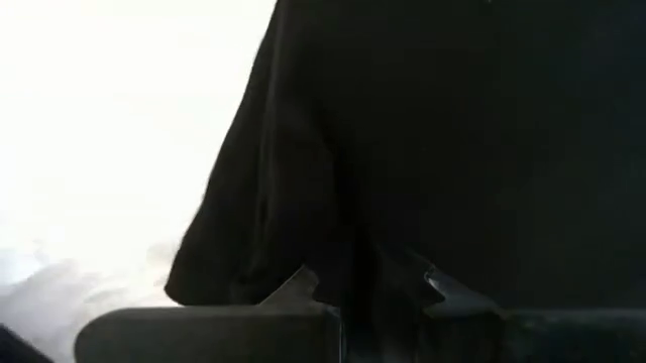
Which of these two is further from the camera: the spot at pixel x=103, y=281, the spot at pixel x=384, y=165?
the spot at pixel x=103, y=281

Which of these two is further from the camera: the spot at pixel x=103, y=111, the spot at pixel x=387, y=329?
the spot at pixel x=103, y=111

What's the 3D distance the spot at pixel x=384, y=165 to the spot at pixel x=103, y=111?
about 4.8 inches

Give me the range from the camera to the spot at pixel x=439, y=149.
about 5.0 inches

